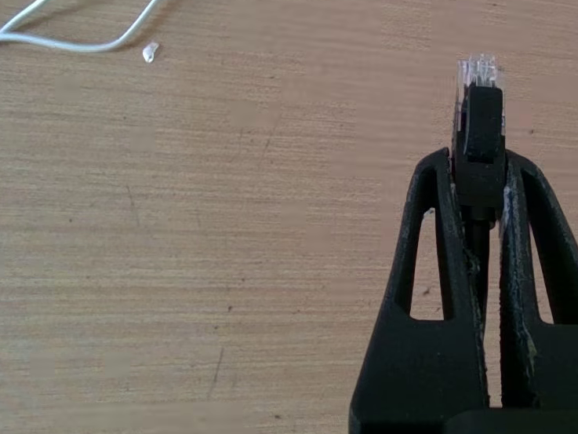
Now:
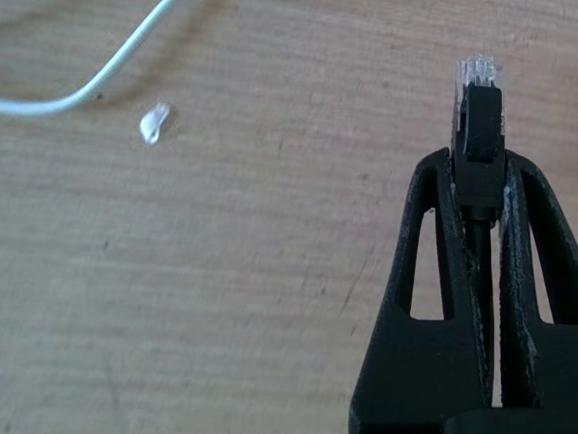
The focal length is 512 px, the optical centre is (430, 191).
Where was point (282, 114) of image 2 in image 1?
[224, 45]
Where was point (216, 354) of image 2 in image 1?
[189, 171]
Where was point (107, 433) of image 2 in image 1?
[127, 214]
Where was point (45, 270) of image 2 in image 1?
[91, 127]
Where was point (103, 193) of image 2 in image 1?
[123, 86]
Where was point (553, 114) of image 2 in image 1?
[380, 43]
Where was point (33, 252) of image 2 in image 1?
[84, 118]
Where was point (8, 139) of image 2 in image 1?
[70, 59]
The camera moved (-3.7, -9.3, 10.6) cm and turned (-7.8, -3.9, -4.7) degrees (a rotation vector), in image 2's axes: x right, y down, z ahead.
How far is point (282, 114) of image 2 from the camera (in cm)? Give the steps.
In image 1: (224, 45)
Lens distortion: small
With the camera's turn undone = (224, 45) rotated by (7.8, 3.9, 4.7) degrees = (270, -45)
Disparity in y = -45 - 114 = -159 px
Pixels from centre = -45 - 191 = -236 px
Depth = (focal length × move down - pixels from centre × move ahead) / disparity = (512 × (-9.3) - (-236) × 10.6) / (-159) = (-4761.6 - (-2501.6)) / (-159) = -2260 / (-159) = 14.2 cm
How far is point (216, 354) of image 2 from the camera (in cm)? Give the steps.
In image 1: (189, 171)
Lens distortion: small
With the camera's turn undone = (189, 171) rotated by (7.8, 3.9, 4.7) degrees = (232, 84)
Disparity in y = 84 - 354 = -270 px
Pixels from centre = 84 - 191 = -107 px
Depth = (focal length × move down - pixels from centre × move ahead) / disparity = (512 × (-9.3) - (-107) × 10.6) / (-270) = (-4761.6 - (-1134.2)) / (-270) = -3627.4 / (-270) = 13.4 cm
